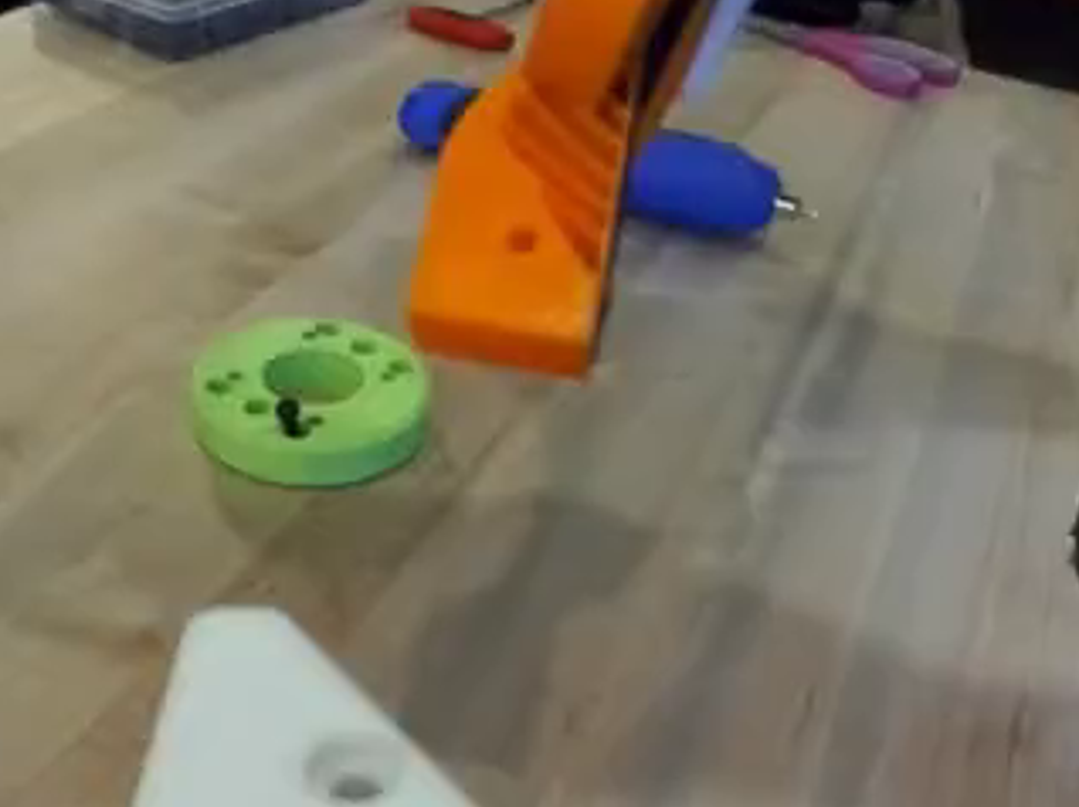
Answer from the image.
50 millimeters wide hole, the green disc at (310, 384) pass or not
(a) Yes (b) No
(b)

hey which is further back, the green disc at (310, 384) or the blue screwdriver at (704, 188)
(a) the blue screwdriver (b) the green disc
(a)

